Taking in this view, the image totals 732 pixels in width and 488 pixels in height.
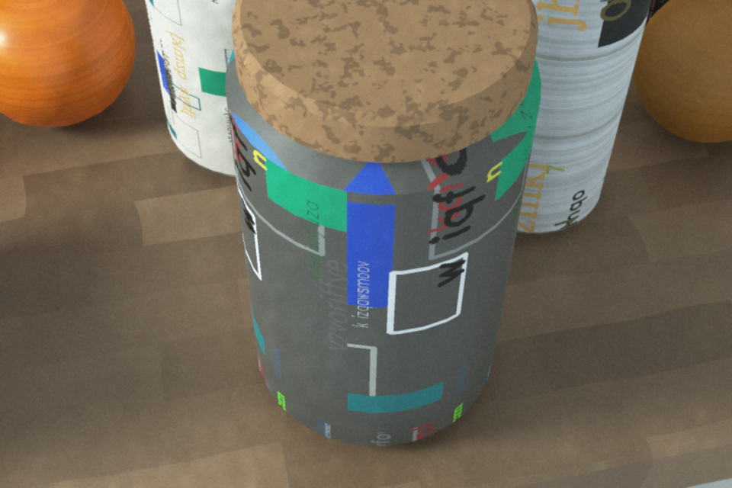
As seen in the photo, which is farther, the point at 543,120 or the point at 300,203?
the point at 543,120

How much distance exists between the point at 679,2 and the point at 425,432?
0.181 metres

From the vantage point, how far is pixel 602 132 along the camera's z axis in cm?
35.8

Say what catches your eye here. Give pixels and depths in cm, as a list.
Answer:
- jar (380, 200): 24.7 cm

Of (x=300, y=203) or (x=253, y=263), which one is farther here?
(x=253, y=263)

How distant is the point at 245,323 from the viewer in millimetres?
369

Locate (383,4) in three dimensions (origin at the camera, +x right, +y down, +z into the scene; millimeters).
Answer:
(4, -55, 255)

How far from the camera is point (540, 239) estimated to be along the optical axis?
1.290 feet

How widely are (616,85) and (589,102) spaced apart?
0.033 ft

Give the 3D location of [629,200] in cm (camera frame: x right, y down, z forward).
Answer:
(9.5, -1.6, 40.5)

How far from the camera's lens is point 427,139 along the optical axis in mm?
238

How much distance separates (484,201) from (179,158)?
0.184 m

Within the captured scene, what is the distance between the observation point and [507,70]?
24.2 centimetres

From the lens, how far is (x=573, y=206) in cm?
38.2

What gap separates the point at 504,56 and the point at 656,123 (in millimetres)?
202

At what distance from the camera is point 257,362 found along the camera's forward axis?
1.181 ft

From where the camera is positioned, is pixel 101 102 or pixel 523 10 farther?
pixel 101 102

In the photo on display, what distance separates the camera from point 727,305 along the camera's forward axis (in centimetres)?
37.6
